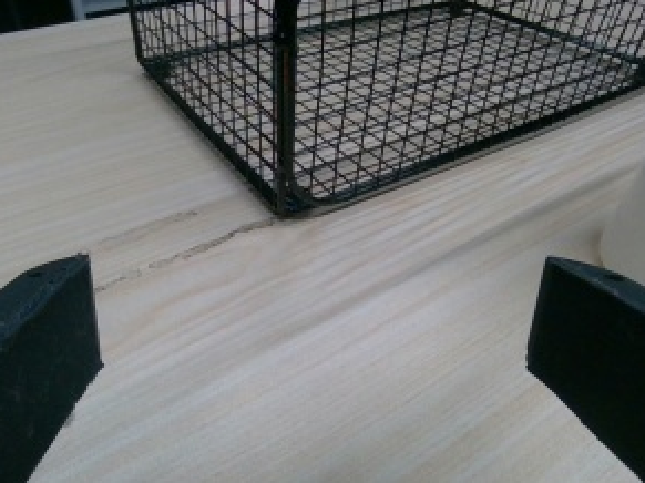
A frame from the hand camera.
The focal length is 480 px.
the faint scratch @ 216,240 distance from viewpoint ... 8in
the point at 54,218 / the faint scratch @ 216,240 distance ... 3in
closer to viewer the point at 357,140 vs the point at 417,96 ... the point at 357,140
